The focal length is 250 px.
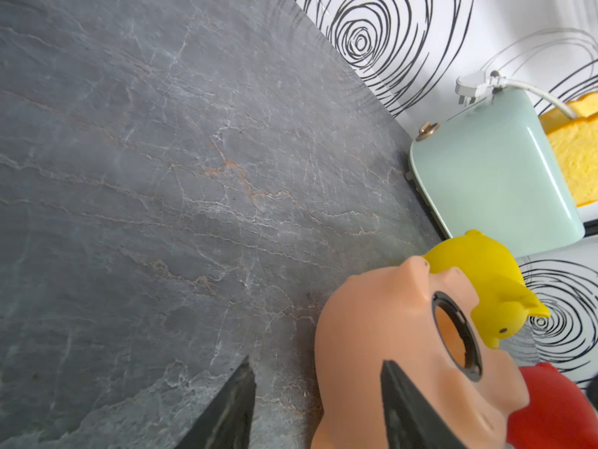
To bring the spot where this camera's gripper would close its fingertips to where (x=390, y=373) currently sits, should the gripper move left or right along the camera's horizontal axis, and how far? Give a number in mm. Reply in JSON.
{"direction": "right", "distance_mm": 24}

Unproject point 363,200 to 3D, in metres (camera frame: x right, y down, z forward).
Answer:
(0.078, -0.026, 0.292)

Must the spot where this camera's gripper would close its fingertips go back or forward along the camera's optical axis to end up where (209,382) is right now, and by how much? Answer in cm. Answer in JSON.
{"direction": "forward", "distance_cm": 4.2}

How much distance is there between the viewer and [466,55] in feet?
1.310

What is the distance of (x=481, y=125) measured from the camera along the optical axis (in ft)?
1.011

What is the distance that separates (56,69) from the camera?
14.1 centimetres

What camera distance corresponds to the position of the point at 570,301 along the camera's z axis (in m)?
0.615

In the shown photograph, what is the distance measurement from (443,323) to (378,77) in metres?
0.430

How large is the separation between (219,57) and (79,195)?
153 mm

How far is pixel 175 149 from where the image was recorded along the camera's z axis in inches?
6.59

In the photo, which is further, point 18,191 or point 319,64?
point 319,64

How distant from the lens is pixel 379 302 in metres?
0.127

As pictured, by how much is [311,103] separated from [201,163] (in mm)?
163

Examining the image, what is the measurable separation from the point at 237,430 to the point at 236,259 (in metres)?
0.102

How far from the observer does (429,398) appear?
0.104 metres

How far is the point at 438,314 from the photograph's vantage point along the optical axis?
142 millimetres

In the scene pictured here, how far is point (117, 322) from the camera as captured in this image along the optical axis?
12.2cm

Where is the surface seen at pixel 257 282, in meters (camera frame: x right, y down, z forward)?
(-0.027, 0.037, 0.173)

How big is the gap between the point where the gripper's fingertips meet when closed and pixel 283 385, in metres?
0.082

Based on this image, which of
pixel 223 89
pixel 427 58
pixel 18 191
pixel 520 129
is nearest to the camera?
pixel 18 191

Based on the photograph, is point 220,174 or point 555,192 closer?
point 220,174

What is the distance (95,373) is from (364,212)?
0.816 ft

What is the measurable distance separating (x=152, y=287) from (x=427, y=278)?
0.142 meters

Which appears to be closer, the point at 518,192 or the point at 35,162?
the point at 35,162

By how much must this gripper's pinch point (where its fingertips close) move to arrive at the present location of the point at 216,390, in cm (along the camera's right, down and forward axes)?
(-5.1, 3.2, 4.3)

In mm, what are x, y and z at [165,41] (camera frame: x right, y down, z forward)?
(-95, -123, 189)

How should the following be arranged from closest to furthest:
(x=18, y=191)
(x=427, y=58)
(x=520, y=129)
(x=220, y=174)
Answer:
(x=18, y=191) < (x=220, y=174) < (x=520, y=129) < (x=427, y=58)
